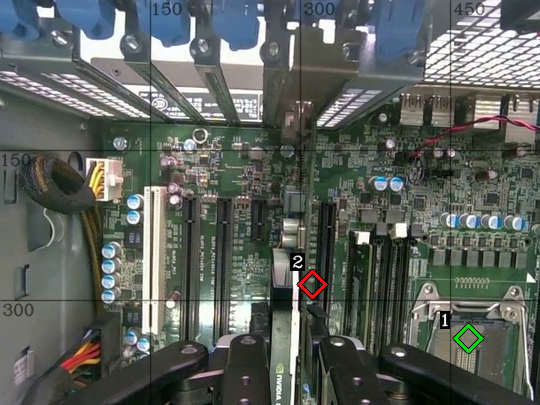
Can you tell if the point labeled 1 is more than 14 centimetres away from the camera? yes
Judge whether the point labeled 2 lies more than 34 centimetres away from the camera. no
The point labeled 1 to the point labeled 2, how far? 10.6 centimetres
